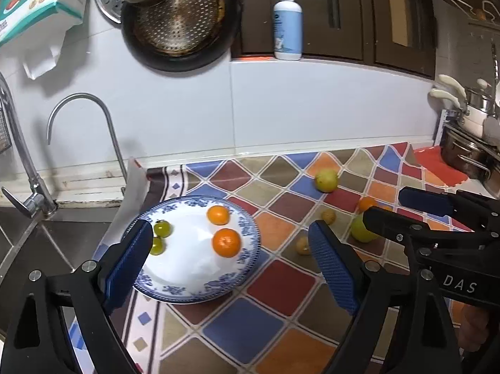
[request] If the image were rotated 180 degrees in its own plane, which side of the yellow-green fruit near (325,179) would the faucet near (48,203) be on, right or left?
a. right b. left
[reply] a.
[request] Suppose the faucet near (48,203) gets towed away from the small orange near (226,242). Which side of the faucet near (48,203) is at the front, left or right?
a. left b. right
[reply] a.
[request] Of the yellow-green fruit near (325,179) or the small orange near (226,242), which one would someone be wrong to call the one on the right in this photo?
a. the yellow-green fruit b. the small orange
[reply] b.
